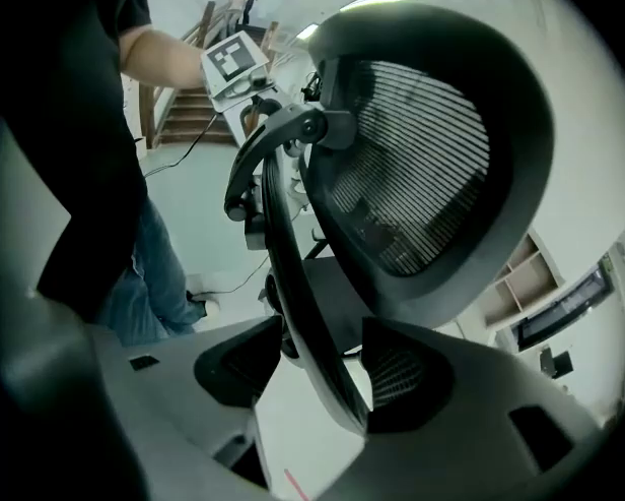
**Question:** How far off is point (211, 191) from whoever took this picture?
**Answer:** 128 cm

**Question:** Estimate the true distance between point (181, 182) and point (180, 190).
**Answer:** 12 cm

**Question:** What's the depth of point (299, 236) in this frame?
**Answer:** 131 cm

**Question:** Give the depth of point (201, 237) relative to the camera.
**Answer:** 107 cm

